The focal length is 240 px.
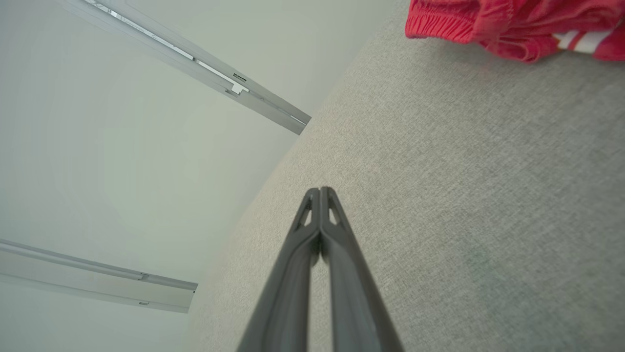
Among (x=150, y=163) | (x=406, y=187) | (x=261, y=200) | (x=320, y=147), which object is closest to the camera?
(x=406, y=187)

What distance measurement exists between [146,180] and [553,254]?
0.969m

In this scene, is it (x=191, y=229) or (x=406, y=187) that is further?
(x=191, y=229)

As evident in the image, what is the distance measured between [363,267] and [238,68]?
69.5 centimetres

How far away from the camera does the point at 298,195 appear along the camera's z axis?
319 mm

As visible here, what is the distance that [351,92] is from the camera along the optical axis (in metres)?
0.322

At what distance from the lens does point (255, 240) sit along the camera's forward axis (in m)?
0.385

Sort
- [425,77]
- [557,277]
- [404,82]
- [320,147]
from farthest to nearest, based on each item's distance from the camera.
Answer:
[320,147] > [404,82] > [425,77] > [557,277]

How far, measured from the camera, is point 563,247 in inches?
4.03

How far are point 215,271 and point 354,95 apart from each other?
0.466 meters

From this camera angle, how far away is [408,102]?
216 millimetres

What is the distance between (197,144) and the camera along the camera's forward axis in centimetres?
75.2

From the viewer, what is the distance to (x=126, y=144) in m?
0.722

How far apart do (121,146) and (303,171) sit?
698 millimetres

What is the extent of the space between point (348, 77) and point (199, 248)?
3.222 feet

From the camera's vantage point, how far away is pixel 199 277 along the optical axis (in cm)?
115.4

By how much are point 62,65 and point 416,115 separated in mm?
852

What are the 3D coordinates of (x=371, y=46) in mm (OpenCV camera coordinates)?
(86, -184, 342)

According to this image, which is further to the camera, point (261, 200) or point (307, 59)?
point (307, 59)

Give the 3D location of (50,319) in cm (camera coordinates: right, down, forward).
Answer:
(-97.1, 53.4, 81.9)

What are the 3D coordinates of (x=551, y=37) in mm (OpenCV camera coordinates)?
(131, -75, 124)

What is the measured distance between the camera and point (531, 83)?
137 mm

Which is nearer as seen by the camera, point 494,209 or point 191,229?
point 494,209
